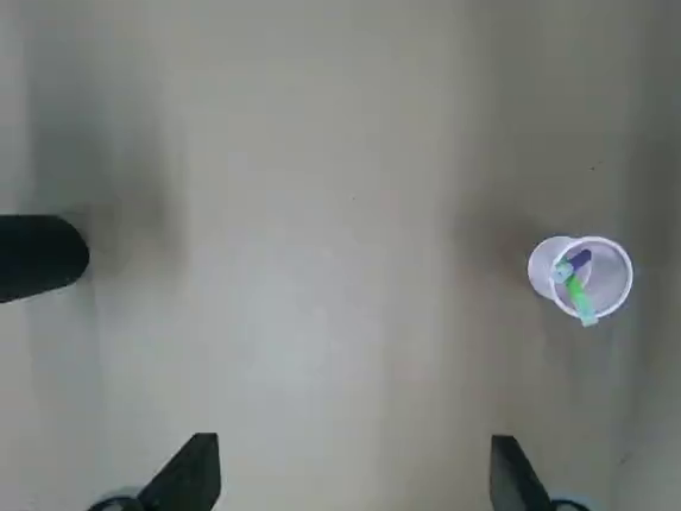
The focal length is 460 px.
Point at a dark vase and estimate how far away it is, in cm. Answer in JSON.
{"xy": [42, 254], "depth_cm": 50.3}
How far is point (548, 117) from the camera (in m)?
0.561
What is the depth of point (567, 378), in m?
0.618
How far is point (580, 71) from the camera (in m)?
0.551
